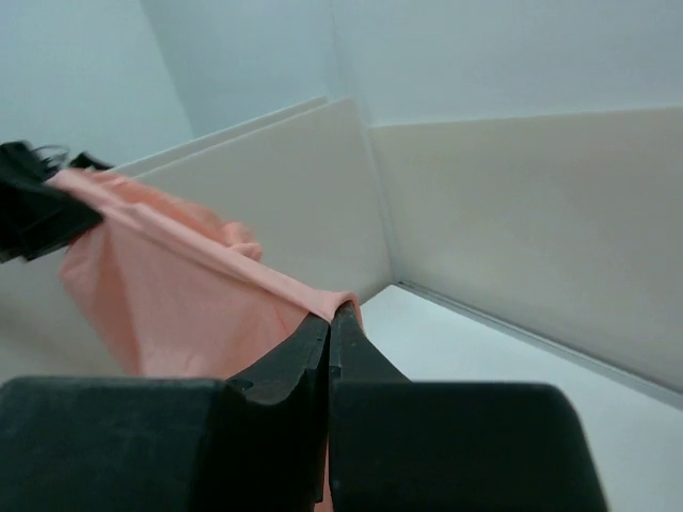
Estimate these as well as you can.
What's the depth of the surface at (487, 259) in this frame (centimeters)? The depth is 97.4cm.
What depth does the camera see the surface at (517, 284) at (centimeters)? 93.9cm, roughly.
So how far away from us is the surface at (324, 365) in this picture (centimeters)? The surface at (324, 365) sits about 9.2cm away.
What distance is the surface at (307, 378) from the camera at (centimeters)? I'd say 7.9cm.
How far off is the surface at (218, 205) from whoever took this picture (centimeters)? The depth is 89.1cm.
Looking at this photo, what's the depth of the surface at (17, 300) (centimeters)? About 70.3cm.
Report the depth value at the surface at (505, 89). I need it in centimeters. Looks like 71.8cm.
